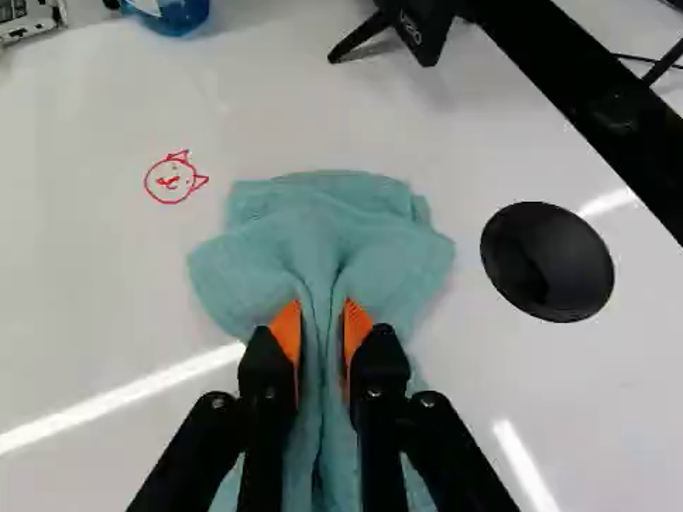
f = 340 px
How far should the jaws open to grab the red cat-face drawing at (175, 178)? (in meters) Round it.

~0.04 m

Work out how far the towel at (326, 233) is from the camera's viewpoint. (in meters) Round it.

~0.22 m

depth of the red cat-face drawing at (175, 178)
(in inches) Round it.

~10 in

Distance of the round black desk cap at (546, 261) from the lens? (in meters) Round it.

~0.23 m

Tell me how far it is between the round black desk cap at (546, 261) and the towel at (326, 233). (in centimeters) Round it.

~15 cm

